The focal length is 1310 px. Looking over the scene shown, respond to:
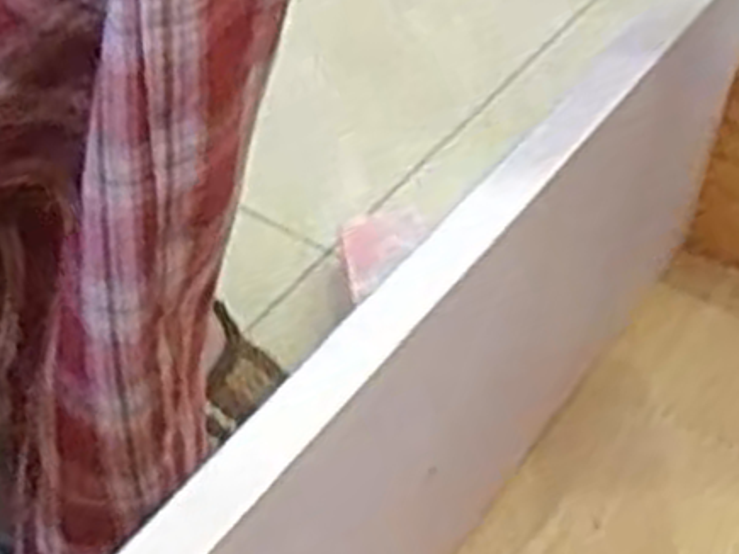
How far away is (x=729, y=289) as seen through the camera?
41.4 cm

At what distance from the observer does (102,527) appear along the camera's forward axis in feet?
1.18

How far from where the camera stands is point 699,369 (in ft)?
1.28

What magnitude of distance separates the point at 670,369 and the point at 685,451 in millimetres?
32

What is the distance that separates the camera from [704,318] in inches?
15.95

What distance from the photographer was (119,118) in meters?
0.26

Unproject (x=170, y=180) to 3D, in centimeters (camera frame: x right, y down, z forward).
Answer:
(-4.1, -2.0, 27.4)

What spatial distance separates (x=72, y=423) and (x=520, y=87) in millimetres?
502

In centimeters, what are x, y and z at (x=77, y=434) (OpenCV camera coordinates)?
(-7.6, 4.1, 33.6)

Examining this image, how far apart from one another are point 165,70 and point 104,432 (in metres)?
0.11

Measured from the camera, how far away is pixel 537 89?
77.6cm

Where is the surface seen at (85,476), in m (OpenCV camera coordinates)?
(-0.076, 0.053, 0.346)

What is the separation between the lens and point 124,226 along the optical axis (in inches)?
10.88

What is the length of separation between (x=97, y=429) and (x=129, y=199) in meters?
0.08

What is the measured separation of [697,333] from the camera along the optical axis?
1.316 ft

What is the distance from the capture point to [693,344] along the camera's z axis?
1.305ft
